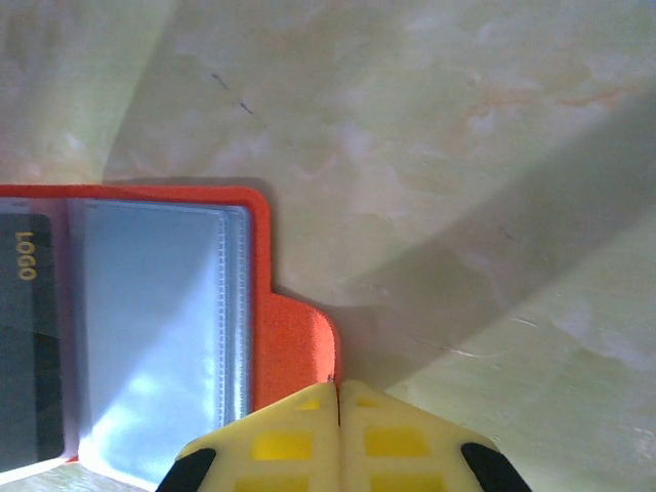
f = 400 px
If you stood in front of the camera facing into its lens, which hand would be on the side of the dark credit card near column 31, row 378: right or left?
Right
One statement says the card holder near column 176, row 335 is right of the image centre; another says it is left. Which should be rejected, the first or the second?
The first
